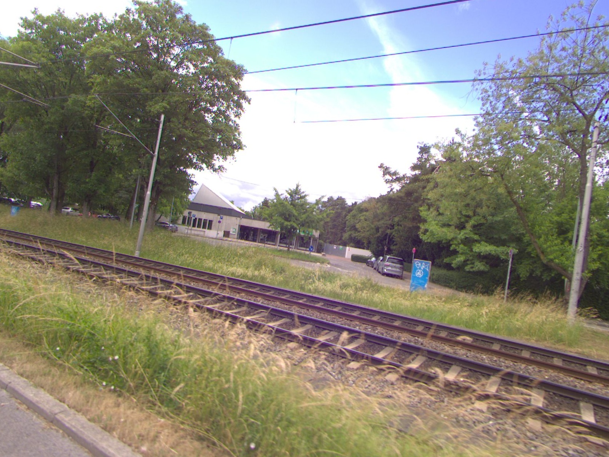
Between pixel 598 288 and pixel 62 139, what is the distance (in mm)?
40343

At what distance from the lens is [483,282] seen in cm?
2759

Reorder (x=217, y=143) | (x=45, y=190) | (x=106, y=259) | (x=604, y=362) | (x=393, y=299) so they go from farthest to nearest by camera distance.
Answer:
(x=45, y=190)
(x=217, y=143)
(x=106, y=259)
(x=393, y=299)
(x=604, y=362)

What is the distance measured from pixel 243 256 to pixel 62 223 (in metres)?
18.1

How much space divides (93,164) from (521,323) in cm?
3245

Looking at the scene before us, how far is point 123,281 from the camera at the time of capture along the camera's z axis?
38.0ft

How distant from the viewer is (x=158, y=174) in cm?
2643

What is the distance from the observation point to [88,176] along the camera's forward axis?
1233 inches

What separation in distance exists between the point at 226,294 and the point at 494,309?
10272 millimetres

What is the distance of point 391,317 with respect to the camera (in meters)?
10.9

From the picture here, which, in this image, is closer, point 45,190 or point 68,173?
point 68,173

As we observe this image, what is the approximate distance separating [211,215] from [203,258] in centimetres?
5513

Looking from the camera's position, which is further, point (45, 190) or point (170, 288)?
point (45, 190)

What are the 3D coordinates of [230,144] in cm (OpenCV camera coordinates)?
(-554, -602, 2861)

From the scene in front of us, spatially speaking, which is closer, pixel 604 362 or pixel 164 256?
pixel 604 362

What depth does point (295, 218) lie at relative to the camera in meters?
39.5

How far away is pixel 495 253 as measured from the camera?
82.7 ft

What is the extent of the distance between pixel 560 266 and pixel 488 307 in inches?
115

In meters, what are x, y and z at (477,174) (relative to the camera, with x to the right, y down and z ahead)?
(7.03, -2.08, 14.97)

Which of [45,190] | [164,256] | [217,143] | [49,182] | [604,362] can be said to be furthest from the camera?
[45,190]

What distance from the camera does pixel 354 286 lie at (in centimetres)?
1667

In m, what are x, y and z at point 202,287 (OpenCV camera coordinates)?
(-3.14, 1.77, 11.71)

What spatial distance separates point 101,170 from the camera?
3080cm
